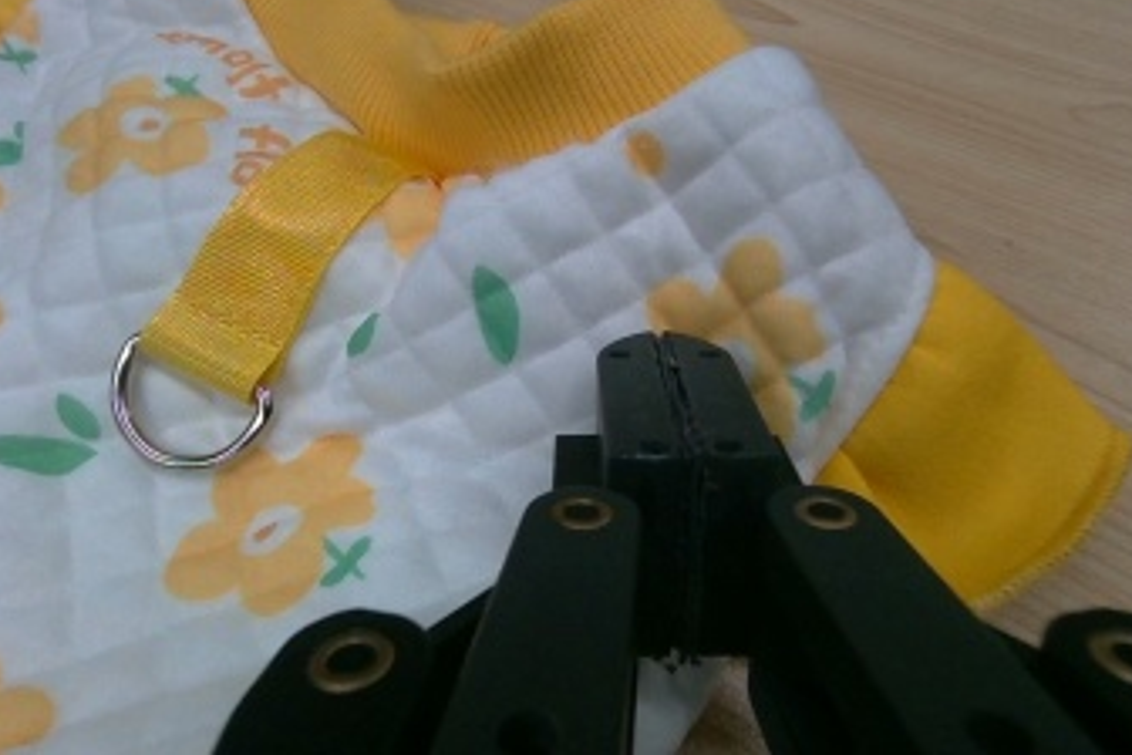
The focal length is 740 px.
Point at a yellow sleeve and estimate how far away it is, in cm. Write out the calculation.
Location: (975, 436)
Edges: (894, 379), (1083, 530)
Size in the image = √((1083 − 894)² + (530 − 379)²) = 242 px
Real size ≈ 3.5 cm
Depth = focal length × real size ÷ size in the image = 740 × 3.5 ÷ 242 = 10.7 cm
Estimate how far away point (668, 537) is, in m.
0.076
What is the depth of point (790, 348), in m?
0.093
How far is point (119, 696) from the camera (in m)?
0.094
